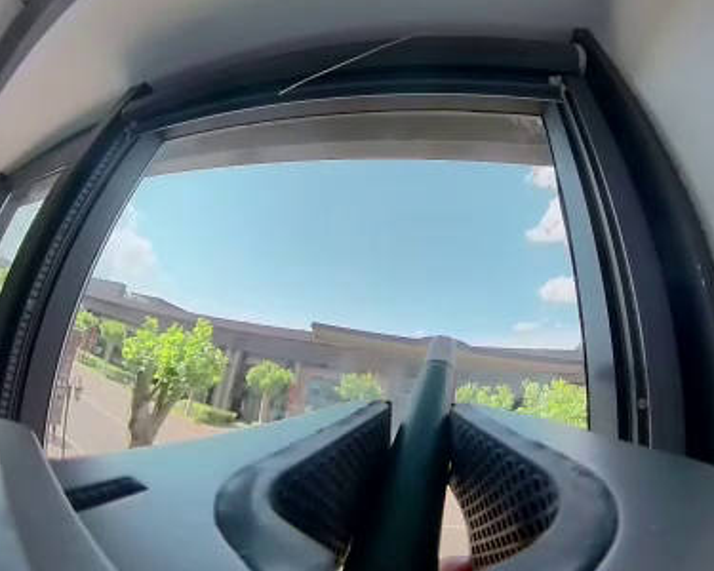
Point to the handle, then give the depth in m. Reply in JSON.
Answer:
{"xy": [408, 486], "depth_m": 0.082}

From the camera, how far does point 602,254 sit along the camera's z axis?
194 mm

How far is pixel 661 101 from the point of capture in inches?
5.43

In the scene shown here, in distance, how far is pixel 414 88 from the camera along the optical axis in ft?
1.011

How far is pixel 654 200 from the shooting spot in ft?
0.509

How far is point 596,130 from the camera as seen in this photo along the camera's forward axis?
0.206 metres

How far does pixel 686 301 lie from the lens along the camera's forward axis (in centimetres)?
12.2

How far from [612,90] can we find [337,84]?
0.345 m

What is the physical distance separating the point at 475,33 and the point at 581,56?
0.171m

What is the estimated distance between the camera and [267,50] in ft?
1.409

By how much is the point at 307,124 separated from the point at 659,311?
1.663ft

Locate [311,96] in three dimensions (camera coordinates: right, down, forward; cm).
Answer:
(-7.2, -25.6, 35.2)

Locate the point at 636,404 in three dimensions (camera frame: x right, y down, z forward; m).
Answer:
(0.190, 0.091, 0.137)

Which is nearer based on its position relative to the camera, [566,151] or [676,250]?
[676,250]

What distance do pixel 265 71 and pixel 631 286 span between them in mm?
526

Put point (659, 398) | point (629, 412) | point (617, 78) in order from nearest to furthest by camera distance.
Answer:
point (659, 398) < point (629, 412) < point (617, 78)

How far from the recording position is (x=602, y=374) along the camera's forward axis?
0.179 m

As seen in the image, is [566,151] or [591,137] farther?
[566,151]
